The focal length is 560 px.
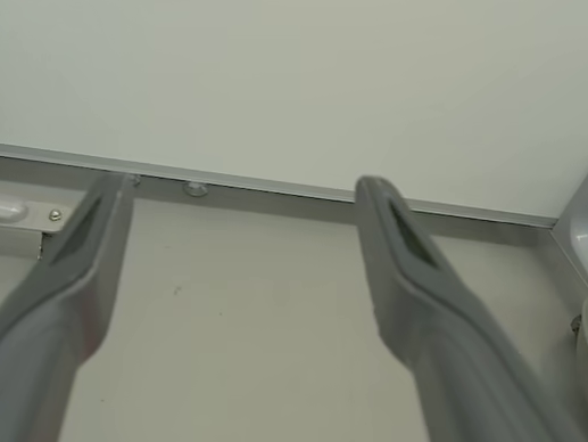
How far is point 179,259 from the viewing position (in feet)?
2.325

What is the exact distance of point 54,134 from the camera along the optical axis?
0.669 metres

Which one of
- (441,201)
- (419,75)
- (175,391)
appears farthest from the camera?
(441,201)

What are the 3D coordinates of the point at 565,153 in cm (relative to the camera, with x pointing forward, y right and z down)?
(78.7, 36.4, -9.2)

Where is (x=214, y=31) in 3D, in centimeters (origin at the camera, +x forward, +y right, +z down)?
(61.4, -8.9, -21.4)

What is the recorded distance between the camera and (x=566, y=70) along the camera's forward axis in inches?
27.74

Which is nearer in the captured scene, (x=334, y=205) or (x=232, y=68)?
(x=232, y=68)

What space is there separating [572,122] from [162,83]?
1.731ft

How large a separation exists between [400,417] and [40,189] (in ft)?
1.721

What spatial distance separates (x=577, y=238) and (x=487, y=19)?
1.159 feet

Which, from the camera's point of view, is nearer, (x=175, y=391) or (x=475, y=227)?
(x=175, y=391)

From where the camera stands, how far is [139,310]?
24.85 inches

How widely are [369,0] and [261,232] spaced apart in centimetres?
33.5

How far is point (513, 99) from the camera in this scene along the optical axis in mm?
722

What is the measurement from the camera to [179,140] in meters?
0.701

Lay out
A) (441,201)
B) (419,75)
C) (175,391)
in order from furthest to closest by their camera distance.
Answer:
(441,201) → (419,75) → (175,391)

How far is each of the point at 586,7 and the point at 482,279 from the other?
14.17 inches

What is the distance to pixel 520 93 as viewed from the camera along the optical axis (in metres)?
0.719

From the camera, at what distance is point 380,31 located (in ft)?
2.110

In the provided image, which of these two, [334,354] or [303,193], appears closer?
[334,354]

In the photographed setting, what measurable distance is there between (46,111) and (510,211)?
25.90 inches

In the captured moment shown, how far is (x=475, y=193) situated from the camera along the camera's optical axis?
2.684 feet

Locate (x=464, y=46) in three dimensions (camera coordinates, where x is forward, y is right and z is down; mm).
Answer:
(668, 198, -205)
